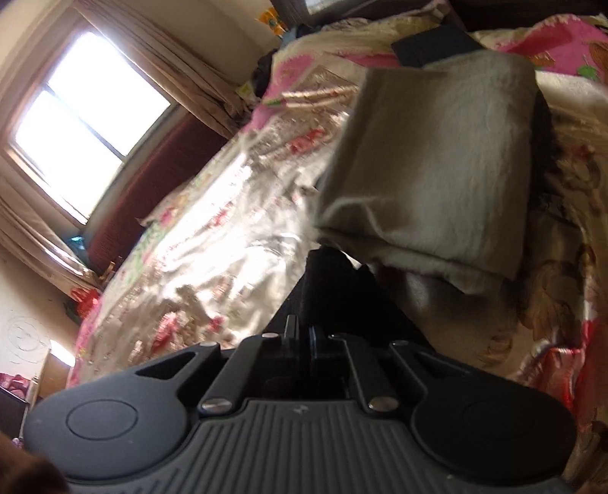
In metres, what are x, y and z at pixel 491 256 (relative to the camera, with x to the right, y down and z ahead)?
(0.103, 0.000, 0.128)

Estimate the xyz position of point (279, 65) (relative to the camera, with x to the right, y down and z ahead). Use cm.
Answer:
(-7.2, -64.5, 80.6)

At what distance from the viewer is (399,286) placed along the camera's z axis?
0.735 ft

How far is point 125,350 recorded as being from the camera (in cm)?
56.0

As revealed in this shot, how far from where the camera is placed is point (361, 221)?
211 mm

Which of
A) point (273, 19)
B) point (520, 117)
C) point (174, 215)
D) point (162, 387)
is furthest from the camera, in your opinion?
point (273, 19)

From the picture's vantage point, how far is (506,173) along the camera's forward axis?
128 millimetres

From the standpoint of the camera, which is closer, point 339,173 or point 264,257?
point 339,173

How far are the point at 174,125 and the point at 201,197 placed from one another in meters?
1.528

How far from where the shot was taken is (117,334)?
0.663m

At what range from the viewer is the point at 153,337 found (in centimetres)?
49.3

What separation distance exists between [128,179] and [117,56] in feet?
3.702

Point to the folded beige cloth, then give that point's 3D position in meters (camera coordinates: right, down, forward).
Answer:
(437, 171), at (0.100, -0.061, 0.184)

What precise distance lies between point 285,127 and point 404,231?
1.896ft

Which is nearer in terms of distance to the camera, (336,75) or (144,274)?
(336,75)

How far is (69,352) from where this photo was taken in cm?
169.4

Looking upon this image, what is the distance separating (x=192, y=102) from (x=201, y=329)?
76.98 inches

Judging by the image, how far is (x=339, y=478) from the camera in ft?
0.122
